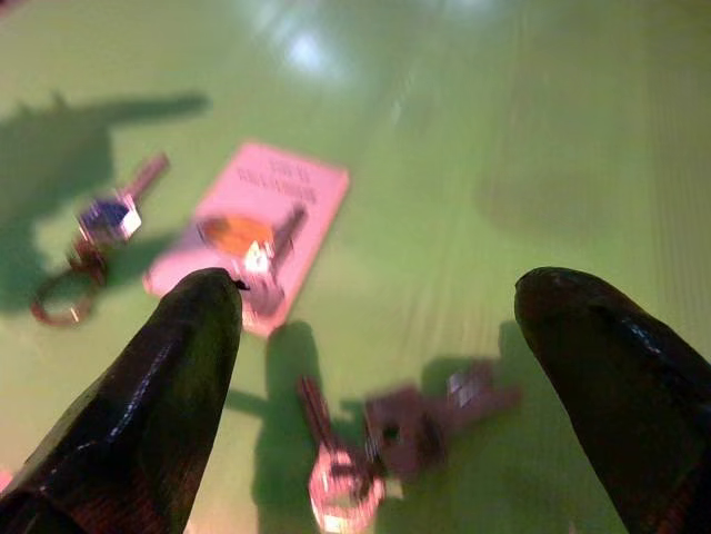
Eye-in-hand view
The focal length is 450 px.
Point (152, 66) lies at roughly 0.223 m from the camera.
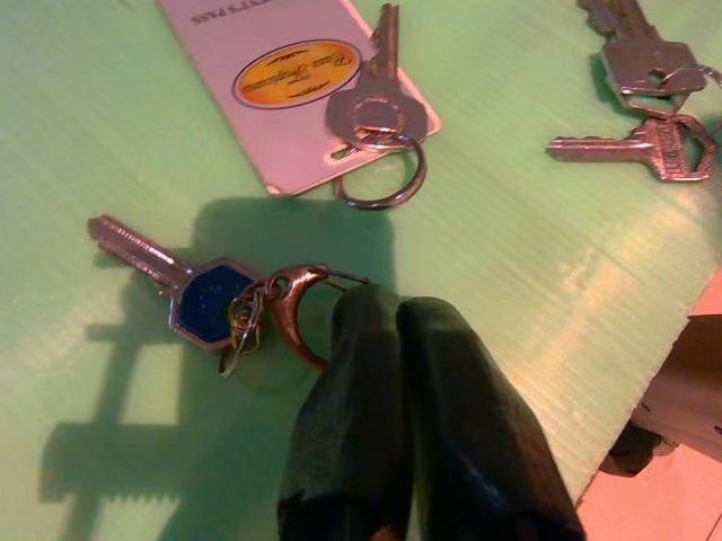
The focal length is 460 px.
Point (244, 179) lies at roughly 0.115 m from the camera.
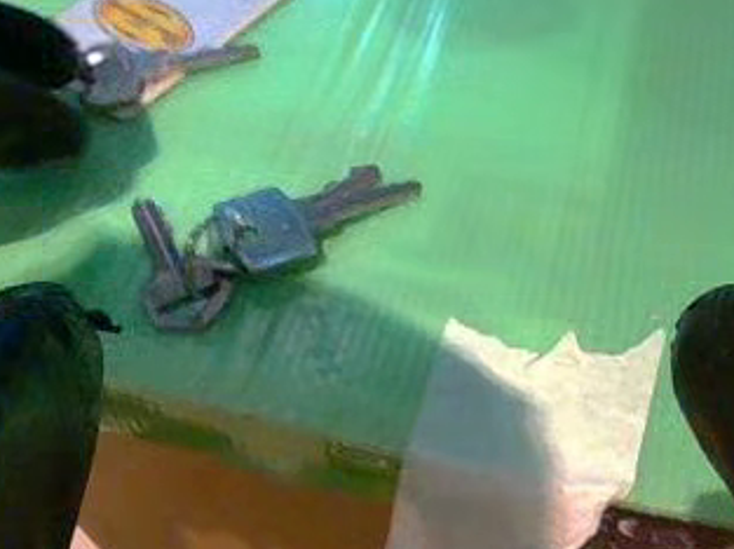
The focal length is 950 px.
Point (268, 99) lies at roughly 0.254 m from the camera.
